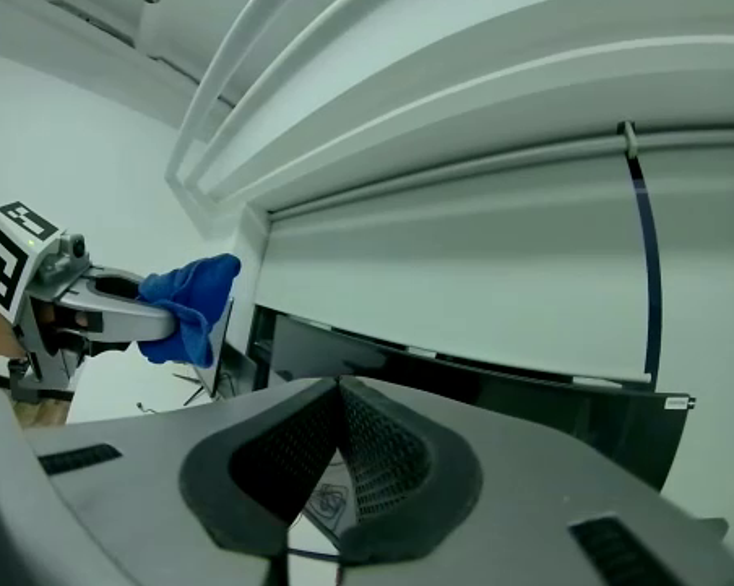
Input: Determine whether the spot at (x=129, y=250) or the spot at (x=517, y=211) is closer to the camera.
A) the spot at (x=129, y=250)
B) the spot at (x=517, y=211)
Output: B) the spot at (x=517, y=211)
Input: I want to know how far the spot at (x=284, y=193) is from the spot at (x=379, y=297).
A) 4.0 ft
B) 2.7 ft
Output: B) 2.7 ft
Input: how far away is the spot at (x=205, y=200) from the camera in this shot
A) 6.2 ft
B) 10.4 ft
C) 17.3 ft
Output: A) 6.2 ft
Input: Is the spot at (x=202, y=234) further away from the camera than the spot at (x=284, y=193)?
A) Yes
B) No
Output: A) Yes
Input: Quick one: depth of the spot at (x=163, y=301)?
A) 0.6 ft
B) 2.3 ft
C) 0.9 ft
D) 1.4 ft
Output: A) 0.6 ft
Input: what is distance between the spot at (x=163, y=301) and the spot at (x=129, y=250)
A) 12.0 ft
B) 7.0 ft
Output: B) 7.0 ft
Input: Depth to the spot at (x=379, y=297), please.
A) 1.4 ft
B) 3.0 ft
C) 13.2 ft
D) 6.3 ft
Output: B) 3.0 ft
